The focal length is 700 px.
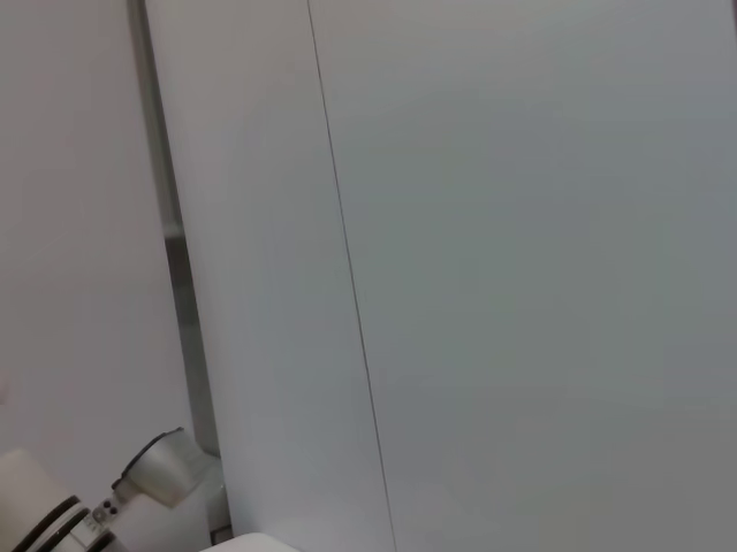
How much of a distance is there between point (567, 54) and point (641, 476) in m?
0.276

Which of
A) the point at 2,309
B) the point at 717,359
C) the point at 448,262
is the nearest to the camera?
the point at 717,359

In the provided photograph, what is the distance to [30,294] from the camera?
83.8 centimetres

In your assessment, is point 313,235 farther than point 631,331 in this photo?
Yes

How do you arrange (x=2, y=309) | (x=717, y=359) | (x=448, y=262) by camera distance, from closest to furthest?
(x=717, y=359) < (x=448, y=262) < (x=2, y=309)

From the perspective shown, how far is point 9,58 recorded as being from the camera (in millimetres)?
849

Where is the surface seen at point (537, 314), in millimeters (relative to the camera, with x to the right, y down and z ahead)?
(115, 26, 499)

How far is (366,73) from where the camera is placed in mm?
608

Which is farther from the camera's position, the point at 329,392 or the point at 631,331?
the point at 329,392

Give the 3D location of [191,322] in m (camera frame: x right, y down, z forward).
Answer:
(-0.254, 0.062, 0.961)

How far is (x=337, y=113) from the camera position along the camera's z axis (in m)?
0.647

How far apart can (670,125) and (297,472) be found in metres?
0.568

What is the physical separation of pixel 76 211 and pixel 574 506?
2.254 ft

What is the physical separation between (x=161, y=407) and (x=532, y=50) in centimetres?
67.8

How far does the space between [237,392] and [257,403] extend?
52 mm

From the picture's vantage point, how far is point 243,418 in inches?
35.15

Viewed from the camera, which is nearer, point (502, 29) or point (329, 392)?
point (502, 29)

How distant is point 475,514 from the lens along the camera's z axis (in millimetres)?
581

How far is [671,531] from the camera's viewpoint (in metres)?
0.441

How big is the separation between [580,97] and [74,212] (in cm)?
66.6

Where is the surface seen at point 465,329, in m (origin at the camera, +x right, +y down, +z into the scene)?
(0.072, 0.042, 0.557)

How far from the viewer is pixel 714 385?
40.7 centimetres

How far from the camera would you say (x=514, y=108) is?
1.603 ft
